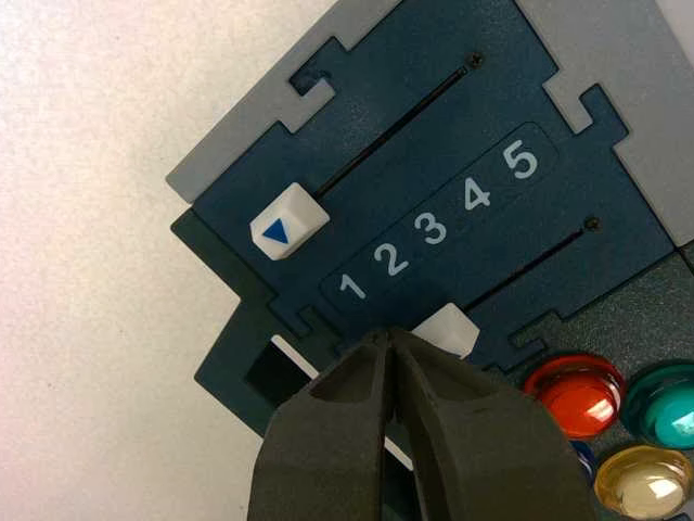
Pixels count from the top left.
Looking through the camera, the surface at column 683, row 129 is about 12 centimetres away.
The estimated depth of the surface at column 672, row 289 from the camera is 13 centimetres.
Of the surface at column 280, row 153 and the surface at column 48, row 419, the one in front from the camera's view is the surface at column 280, row 153.
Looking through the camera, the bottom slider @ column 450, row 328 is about 14 centimetres away.
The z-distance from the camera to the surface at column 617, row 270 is 13 centimetres.
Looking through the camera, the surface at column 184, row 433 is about 29 centimetres away.
